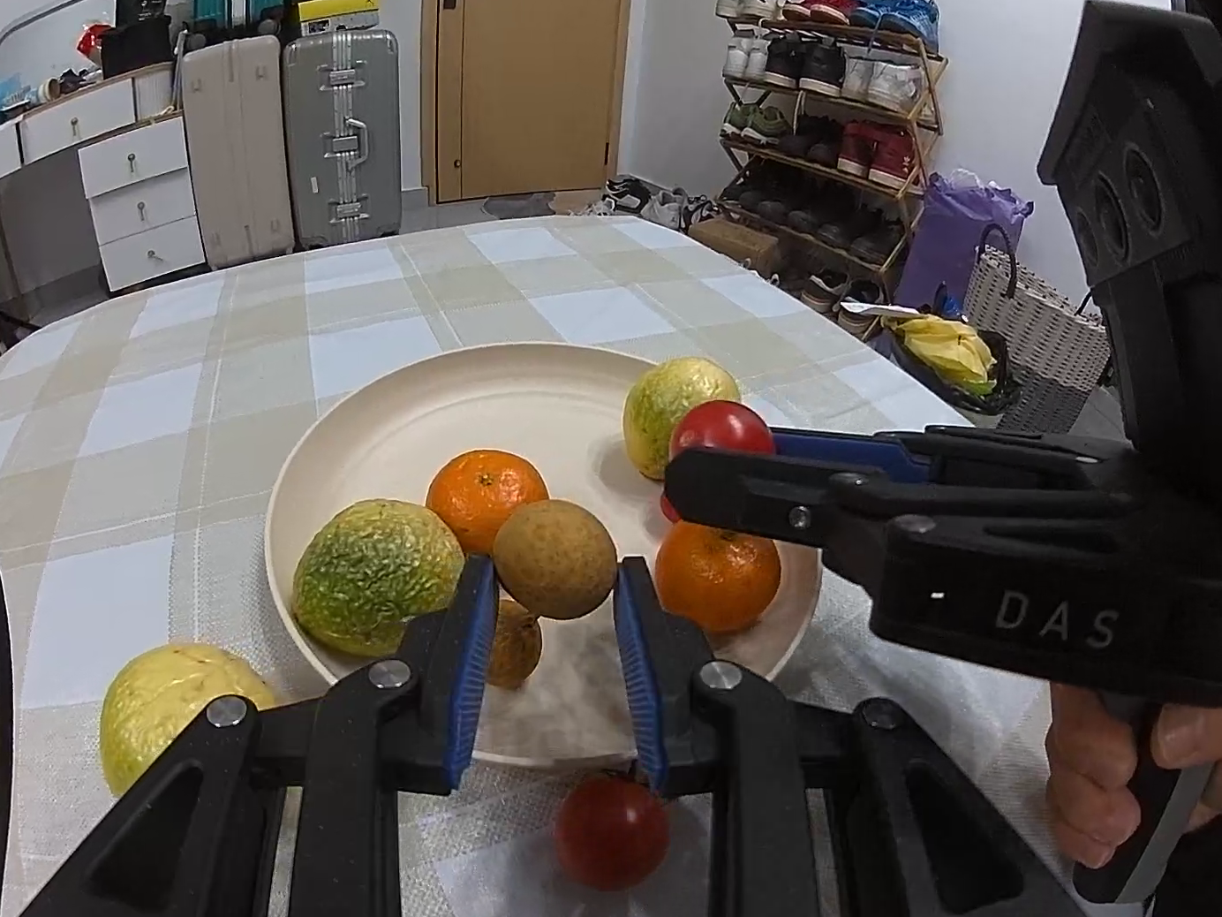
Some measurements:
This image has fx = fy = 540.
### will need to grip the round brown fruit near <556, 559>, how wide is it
0.032 meters

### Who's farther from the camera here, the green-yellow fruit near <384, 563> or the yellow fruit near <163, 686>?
the green-yellow fruit

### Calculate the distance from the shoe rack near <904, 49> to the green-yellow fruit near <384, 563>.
1.965 meters

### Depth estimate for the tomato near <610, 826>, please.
0.114 meters

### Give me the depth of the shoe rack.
1.124 meters

